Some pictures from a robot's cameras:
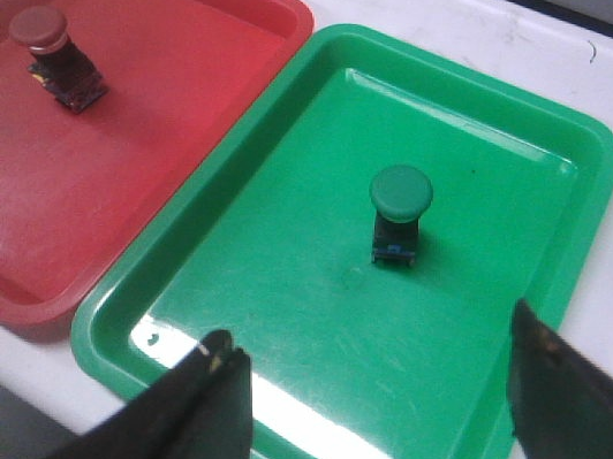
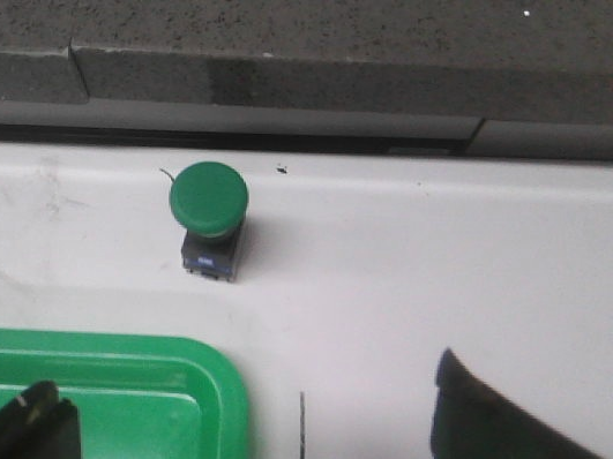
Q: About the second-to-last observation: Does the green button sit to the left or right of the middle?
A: right
